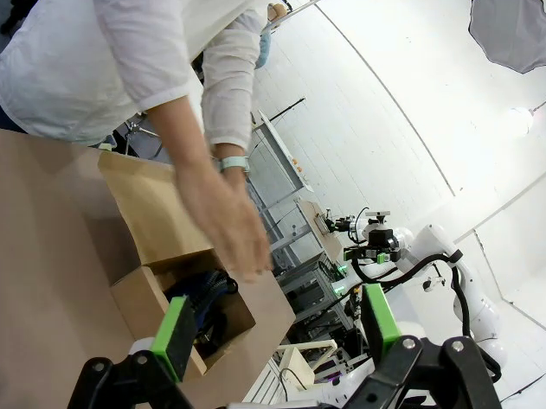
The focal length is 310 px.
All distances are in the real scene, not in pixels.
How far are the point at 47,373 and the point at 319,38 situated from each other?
494.2cm

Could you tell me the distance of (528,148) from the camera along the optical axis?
10.973ft

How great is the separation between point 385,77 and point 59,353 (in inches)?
181.82

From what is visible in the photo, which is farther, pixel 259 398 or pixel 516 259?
pixel 516 259

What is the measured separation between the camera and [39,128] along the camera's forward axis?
1.545ft

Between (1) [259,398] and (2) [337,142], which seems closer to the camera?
(1) [259,398]

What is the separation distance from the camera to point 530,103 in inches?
129.10

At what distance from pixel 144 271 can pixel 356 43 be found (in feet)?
15.355

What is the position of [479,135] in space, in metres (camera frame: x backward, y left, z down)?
(-3.602, -2.852, -0.963)

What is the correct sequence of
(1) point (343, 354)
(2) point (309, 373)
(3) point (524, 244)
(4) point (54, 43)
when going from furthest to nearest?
(3) point (524, 244), (1) point (343, 354), (2) point (309, 373), (4) point (54, 43)

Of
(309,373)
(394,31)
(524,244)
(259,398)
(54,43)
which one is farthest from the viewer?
(394,31)

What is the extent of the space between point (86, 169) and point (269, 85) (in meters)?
4.358

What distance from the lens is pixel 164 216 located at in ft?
1.755

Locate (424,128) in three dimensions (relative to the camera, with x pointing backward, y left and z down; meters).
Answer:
(-3.868, -2.070, -1.046)

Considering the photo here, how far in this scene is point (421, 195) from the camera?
3916mm

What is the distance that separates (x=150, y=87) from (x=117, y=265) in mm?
295

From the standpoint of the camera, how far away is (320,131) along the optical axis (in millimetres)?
4282

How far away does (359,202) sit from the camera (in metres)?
4.152

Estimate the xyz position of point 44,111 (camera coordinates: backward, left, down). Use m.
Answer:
(-0.442, 0.412, -0.170)

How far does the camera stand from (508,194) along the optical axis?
349.4 cm

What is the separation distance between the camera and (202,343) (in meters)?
0.531

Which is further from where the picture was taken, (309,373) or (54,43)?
(309,373)

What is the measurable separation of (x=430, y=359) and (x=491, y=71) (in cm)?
502.3
